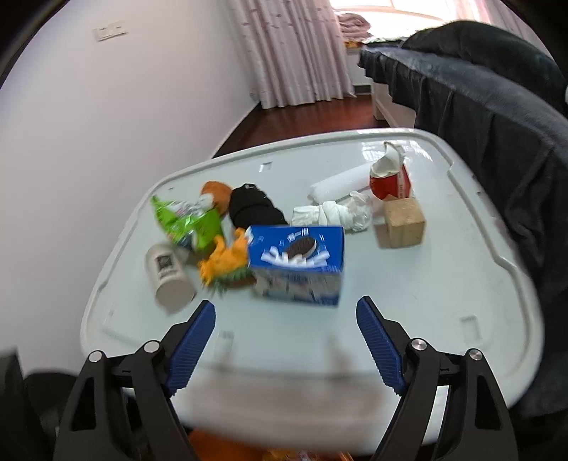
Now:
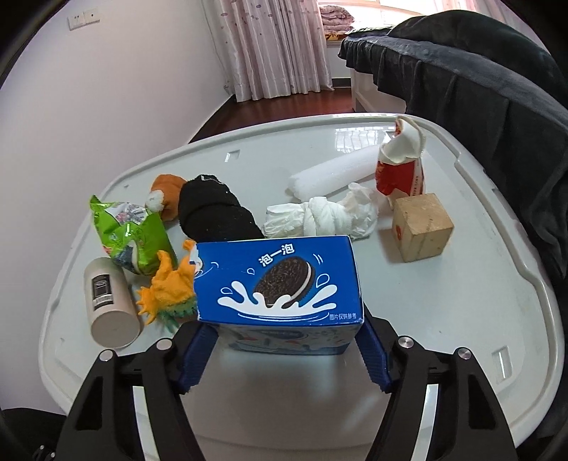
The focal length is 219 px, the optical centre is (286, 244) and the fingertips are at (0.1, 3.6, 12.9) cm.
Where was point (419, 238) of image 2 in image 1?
[398, 229]
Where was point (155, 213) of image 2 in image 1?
[210, 210]
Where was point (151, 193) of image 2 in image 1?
[202, 195]
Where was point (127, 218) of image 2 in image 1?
[184, 214]
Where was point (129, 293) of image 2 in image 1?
[185, 269]
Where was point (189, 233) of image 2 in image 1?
[237, 224]
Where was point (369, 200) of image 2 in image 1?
[365, 203]
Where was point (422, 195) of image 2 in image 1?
[406, 198]
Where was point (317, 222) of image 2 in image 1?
[327, 219]
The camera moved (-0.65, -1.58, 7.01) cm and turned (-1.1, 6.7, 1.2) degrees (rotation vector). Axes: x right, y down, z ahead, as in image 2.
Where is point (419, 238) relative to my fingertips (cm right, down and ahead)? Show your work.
Match in image 1: (398, 229)
Lens distortion: noticeable, but triangulation still works here
With the camera's turn undone = (398, 229) rotated by (1.1, -6.7, -1.2) degrees = (367, 224)
Disparity in x = 367 − 419 = -52 px
Pixels from centre = 367 − 286 = 81 px
Depth = (focal length × move right − pixels from centre × move ahead) / disparity = (219 × (-0.65) − 81 × 7.01) / (-52) = (-142.35 − 567.81) / (-52) = -710.16 / (-52) = 13.7 cm
Right of the camera ≈ 9.6 cm
Down from the camera ≈ -0.5 cm
From the fingertips = (right, down, depth) − fingertips = (9.6, -0.5, 13.7) − (0.1, 3.6, 12.9) = (9.5, -4.1, 0.8) cm
If I closed now, would that point be between the fingertips? no
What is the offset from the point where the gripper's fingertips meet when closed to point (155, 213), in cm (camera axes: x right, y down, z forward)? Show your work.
Match in image 1: (210, 210)
Lens distortion: too large to triangulate
Depth ≈ 14.3 cm
Right of the camera ≈ -9.9 cm
Down from the camera ≈ -2.4 cm
From the fingertips = (right, down, depth) − fingertips = (-9.9, -2.4, 14.3) − (0.1, 3.6, 12.9) = (-10.0, -6.0, 1.4) cm
If I closed now, would that point be between the fingertips? no
